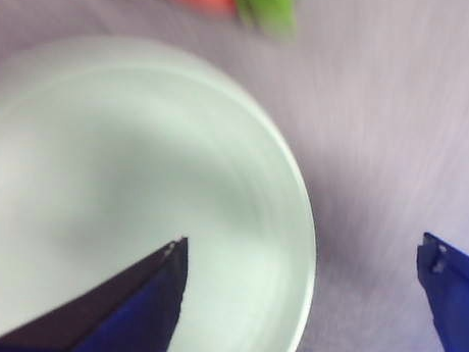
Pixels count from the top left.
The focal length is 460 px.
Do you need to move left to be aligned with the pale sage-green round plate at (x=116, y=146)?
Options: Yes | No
Yes
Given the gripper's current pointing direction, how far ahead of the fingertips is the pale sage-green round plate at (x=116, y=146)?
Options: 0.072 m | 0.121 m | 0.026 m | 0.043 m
0.121 m
